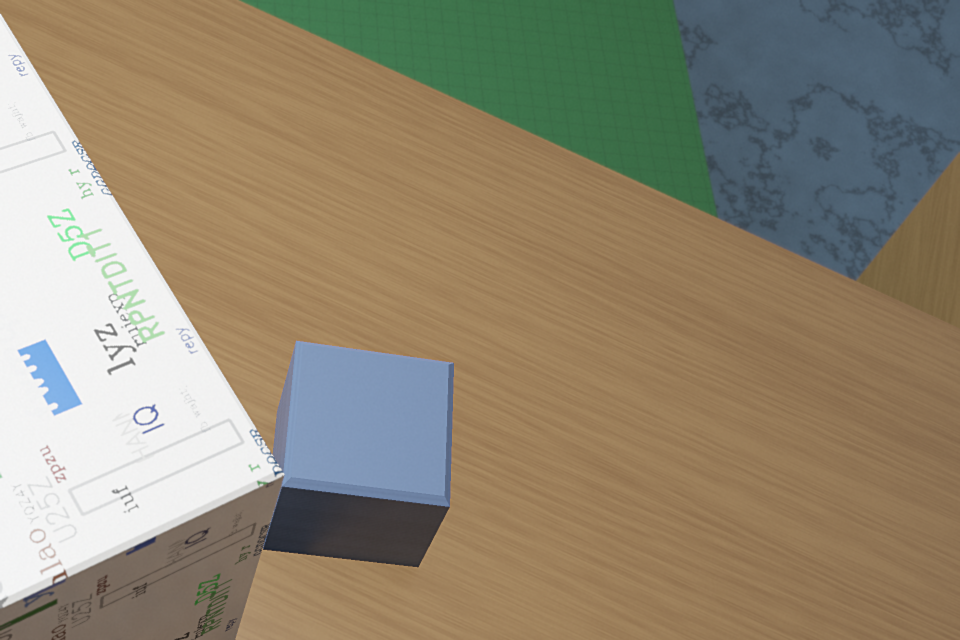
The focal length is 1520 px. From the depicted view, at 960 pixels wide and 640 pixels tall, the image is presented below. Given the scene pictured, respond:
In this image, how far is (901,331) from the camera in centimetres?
35.7

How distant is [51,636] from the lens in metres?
0.214

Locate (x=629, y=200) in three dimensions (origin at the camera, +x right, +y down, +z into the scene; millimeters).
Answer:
(35, -28, 359)

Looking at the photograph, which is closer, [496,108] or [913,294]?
[913,294]

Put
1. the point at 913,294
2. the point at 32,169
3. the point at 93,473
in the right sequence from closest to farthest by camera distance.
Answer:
1. the point at 93,473
2. the point at 32,169
3. the point at 913,294

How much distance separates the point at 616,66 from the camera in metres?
1.261

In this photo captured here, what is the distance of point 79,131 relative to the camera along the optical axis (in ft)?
1.086

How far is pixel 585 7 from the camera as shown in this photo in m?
1.290

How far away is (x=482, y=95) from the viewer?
1208 millimetres

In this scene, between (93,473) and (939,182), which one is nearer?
(93,473)

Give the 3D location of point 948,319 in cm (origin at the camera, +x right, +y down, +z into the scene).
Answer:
(16.2, 0.0, 52.3)

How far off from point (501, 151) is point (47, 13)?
10.9 cm

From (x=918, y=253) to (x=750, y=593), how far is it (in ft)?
1.018

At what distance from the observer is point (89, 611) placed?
8.43 inches

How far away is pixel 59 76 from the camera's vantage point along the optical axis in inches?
13.29

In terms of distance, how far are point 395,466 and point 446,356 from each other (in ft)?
0.181

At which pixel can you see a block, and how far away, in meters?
(362, 455), 0.271 meters

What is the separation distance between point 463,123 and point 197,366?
154 mm
